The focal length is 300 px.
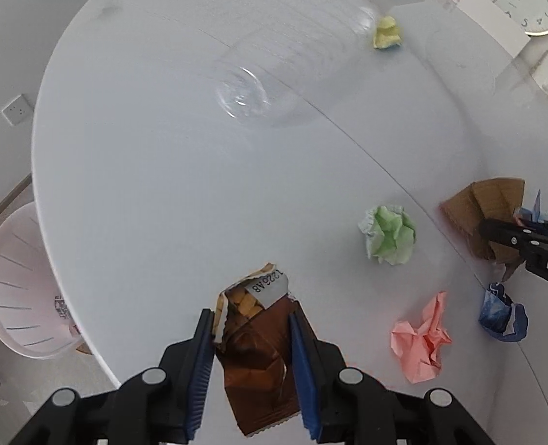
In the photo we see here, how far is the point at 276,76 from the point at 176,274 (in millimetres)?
184

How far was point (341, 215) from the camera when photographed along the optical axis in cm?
19.9

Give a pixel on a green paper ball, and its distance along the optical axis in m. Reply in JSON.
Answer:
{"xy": [388, 235], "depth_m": 0.177}

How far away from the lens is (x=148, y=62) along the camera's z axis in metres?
0.224

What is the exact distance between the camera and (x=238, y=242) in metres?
0.179

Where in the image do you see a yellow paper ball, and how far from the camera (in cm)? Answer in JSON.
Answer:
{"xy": [387, 32], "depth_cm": 28.1}

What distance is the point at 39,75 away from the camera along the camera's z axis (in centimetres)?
62.7

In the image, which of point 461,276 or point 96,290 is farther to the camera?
point 461,276

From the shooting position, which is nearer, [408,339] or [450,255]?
[408,339]

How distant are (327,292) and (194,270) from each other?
0.081 metres

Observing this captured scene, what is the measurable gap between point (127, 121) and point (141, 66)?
6.7 centimetres

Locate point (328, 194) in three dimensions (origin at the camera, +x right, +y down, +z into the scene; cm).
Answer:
(3.7, -1.9, 20.3)

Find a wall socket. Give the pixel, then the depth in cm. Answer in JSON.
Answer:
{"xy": [18, 109], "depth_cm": 64.1}

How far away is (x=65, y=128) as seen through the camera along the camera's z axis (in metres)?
0.187

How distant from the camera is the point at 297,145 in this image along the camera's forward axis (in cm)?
21.4

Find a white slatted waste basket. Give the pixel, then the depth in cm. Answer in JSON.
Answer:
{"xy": [22, 288], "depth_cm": 39.2}

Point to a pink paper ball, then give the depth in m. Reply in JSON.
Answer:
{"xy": [424, 347], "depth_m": 0.161}

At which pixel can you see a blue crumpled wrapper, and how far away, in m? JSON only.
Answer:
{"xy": [502, 316], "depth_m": 0.182}

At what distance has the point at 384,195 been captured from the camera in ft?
0.698

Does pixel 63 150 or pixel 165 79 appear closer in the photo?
pixel 63 150

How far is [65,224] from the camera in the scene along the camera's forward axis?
0.162 metres

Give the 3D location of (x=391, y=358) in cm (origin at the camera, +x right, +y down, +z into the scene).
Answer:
(7.9, 8.6, 17.0)

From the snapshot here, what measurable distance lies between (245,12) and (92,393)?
100.2 centimetres
